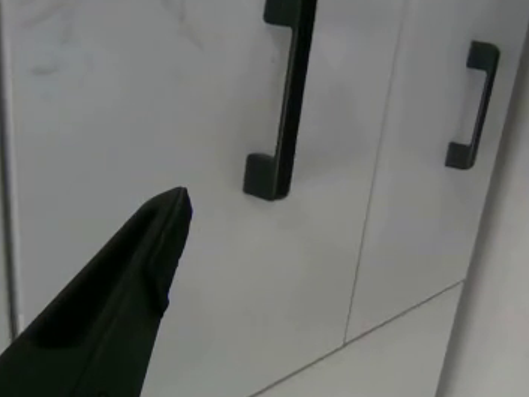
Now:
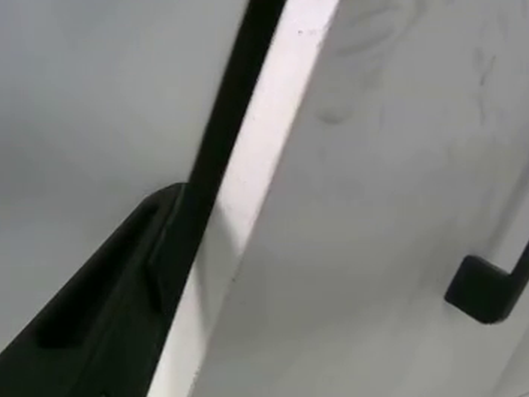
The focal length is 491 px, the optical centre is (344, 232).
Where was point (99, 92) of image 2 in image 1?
out of view
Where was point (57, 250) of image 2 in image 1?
out of view
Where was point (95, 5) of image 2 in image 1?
out of view
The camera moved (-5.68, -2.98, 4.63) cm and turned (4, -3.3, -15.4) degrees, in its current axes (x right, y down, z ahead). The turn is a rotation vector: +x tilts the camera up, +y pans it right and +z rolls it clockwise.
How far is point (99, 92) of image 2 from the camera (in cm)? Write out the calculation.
In image 1: out of view, so can't triangulate
Depth by eye ≈ 10.2 cm
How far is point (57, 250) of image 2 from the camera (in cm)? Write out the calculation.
In image 1: out of view, so can't triangulate
Depth by eye ≈ 11.1 cm
